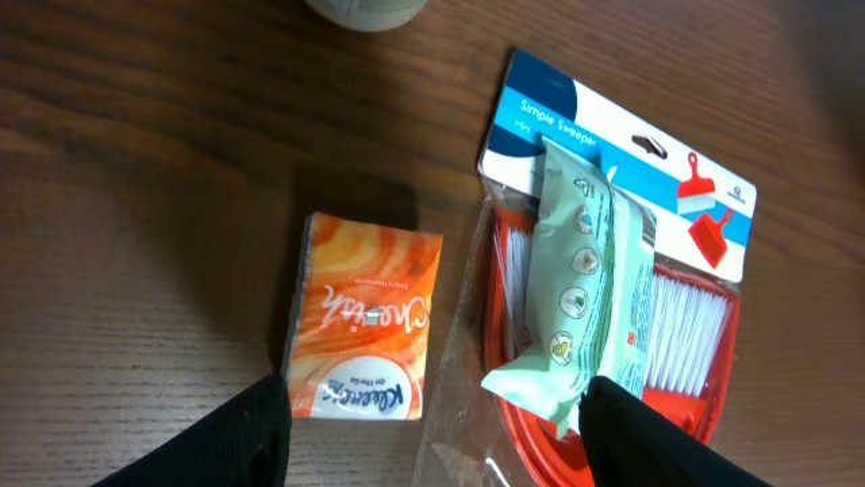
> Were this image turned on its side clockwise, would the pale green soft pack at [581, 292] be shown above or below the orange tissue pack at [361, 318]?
below
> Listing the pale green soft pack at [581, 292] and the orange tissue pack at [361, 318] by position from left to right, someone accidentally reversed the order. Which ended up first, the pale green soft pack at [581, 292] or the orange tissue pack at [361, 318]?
the pale green soft pack
